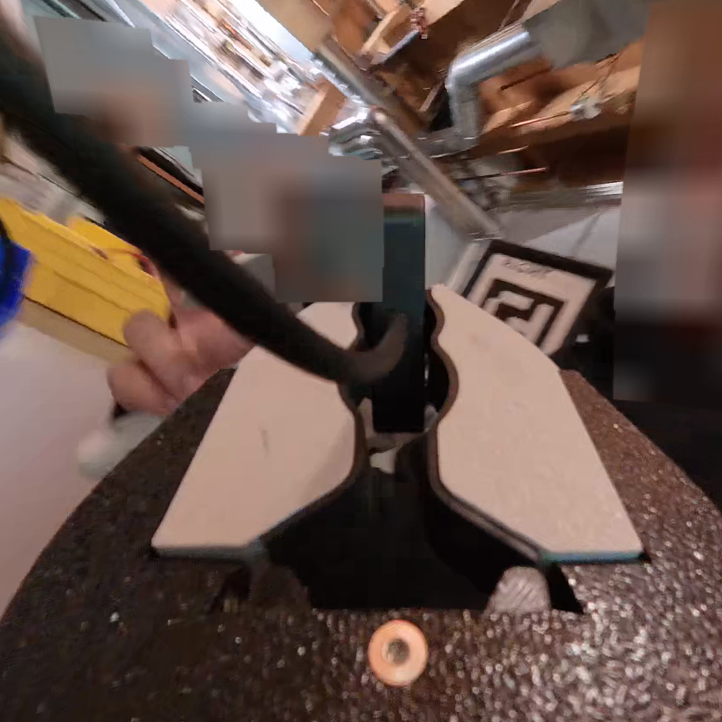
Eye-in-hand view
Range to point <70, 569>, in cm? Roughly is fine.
Close to 7 cm.
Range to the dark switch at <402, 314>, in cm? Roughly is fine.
Close to 11 cm.
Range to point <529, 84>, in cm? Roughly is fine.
Close to 349 cm.
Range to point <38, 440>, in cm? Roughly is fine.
Close to 37 cm.
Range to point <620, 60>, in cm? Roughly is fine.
Close to 257 cm.
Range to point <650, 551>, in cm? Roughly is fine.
Close to 6 cm.
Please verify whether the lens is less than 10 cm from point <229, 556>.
yes
